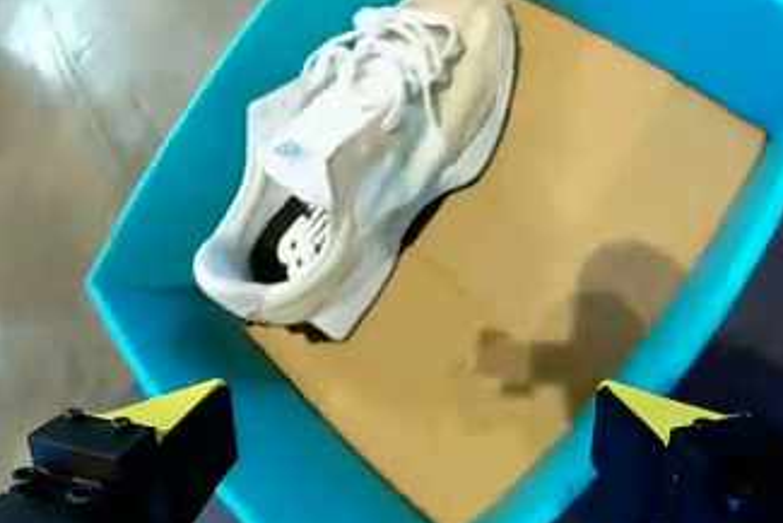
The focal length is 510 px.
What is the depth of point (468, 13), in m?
0.318
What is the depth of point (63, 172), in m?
1.934
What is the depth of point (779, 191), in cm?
16.7
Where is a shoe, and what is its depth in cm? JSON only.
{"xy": [389, 119], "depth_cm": 28.2}
